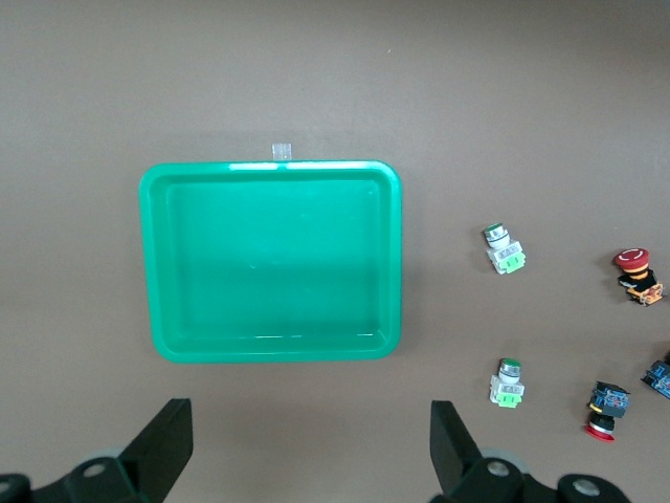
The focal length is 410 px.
How far is the spot at pixel <262, 235> from where the picture was taken?
a. 0.353 metres b. 0.550 metres
Answer: b. 0.550 metres
What depth would a depth sensor at the camera report for the spot at pixel <349, 167>?
a. 0.871 metres b. 0.514 metres
Answer: b. 0.514 metres
How far does the camera sit from the spot at pixel <291, 287>?
a. 0.156 metres b. 0.239 metres c. 0.563 metres d. 0.367 metres
Answer: c. 0.563 metres
Checking: how far is the spot at pixel <291, 287> from the spot at pixel <209, 475>?
a. 0.180 metres b. 0.316 metres
Answer: b. 0.316 metres
